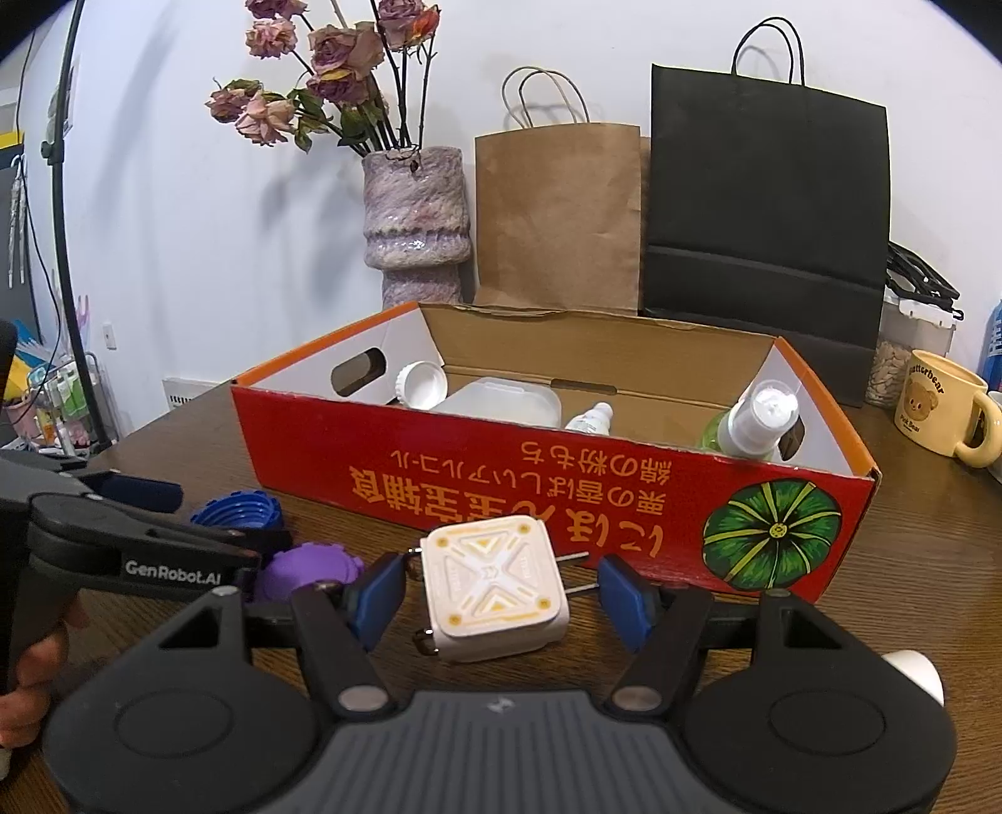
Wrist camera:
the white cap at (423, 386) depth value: 14.0 inches.
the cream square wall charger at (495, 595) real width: 1.5 inches.
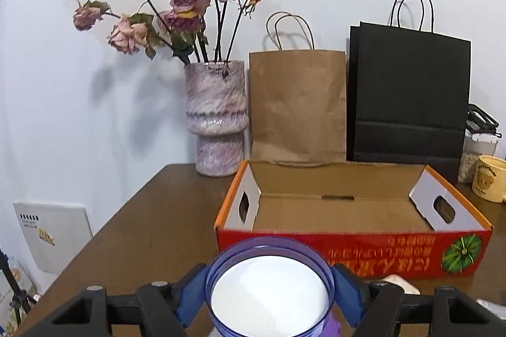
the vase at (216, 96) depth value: 21.7 inches.
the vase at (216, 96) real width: 5.0 inches.
